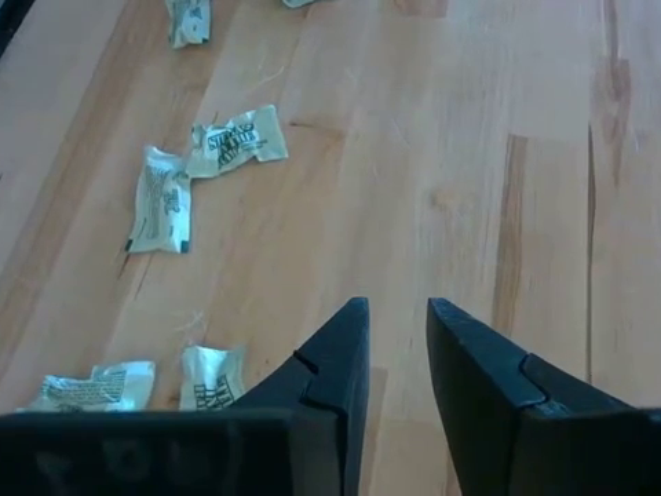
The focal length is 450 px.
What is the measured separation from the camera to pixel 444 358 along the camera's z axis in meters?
0.091

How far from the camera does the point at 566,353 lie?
195mm

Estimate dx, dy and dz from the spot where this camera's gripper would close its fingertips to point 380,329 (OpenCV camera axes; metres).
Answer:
(0.005, 0.020, 0.100)

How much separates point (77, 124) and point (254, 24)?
0.122m

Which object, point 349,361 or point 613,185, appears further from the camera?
point 613,185

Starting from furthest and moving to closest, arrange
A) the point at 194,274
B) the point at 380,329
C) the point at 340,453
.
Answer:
the point at 194,274 → the point at 380,329 → the point at 340,453

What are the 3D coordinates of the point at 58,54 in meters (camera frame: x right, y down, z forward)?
(-0.171, -0.122, 0.294)

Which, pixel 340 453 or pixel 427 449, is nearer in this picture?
pixel 340 453

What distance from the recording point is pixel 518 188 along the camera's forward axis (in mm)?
226

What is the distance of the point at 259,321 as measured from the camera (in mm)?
216

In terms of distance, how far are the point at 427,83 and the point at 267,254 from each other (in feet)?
0.442

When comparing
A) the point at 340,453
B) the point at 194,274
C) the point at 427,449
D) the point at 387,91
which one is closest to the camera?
the point at 340,453

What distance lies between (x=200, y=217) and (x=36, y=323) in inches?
3.66

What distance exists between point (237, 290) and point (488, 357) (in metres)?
0.166

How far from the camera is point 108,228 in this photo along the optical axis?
0.244 meters

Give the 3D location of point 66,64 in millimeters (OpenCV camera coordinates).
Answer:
(-164, -115, 291)

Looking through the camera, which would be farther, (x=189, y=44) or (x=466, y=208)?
(x=189, y=44)

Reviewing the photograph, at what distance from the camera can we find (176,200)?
23.7cm

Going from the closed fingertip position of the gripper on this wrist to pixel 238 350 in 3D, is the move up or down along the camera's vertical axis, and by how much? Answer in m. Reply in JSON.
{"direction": "down", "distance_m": 0.030}

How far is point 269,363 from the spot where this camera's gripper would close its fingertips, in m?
0.116

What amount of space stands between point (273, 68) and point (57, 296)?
172mm

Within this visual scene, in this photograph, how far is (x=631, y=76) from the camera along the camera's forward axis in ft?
0.798

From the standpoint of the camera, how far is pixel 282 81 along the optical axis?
26.8 centimetres

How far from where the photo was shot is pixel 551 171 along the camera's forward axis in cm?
22.7

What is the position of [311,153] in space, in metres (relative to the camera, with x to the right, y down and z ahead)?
(-0.010, -0.052, 0.247)

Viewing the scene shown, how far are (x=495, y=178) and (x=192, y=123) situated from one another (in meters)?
0.173

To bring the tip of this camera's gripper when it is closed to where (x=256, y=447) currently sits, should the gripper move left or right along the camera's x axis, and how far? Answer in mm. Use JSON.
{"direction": "left", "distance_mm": 25}
